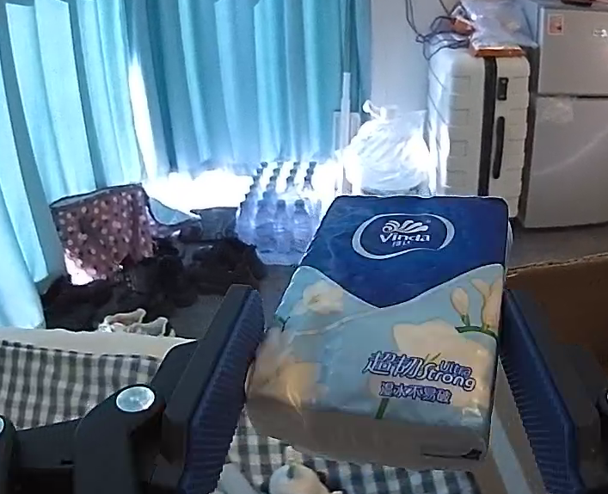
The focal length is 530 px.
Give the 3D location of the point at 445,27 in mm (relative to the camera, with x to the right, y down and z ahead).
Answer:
(494, -774, 1727)

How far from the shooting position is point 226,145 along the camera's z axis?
2.19m

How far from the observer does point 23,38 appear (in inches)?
50.23

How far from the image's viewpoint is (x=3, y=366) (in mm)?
515

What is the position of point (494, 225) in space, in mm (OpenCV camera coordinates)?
(44, -4, 118)

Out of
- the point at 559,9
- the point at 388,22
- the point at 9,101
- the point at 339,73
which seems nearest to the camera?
the point at 9,101

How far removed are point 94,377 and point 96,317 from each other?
1043 mm

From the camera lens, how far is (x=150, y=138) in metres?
2.12

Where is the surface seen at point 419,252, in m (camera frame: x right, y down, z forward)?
(0.025, 0.001, 0.115)

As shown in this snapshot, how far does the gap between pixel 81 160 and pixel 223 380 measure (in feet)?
6.06

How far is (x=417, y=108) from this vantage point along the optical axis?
1.94 meters

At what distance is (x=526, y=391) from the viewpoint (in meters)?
0.09

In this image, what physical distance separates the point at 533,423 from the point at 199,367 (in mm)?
58

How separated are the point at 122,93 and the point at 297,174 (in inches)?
30.00

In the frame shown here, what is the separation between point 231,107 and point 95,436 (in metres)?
2.11

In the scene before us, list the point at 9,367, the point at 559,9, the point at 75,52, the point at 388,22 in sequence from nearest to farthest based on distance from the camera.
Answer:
the point at 9,367, the point at 559,9, the point at 75,52, the point at 388,22

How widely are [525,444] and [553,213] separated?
167.1cm

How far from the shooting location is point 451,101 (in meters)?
1.54

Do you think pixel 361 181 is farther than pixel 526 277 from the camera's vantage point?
Yes

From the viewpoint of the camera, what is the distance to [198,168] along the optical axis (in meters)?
2.24

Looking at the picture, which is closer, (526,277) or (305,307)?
(305,307)

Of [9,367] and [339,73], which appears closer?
[9,367]

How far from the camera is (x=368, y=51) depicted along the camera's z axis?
6.137 ft
